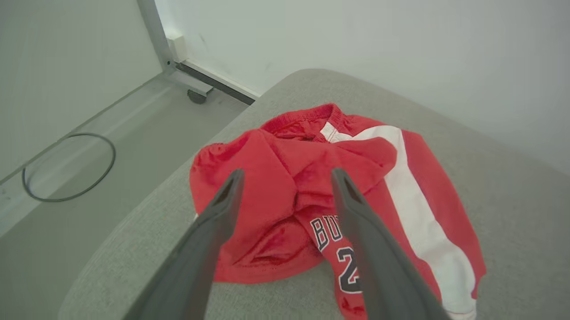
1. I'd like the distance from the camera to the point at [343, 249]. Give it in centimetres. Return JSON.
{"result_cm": 17.0}
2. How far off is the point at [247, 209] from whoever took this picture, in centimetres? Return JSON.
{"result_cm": 17.4}
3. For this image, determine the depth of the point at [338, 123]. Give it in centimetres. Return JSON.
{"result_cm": 27.0}
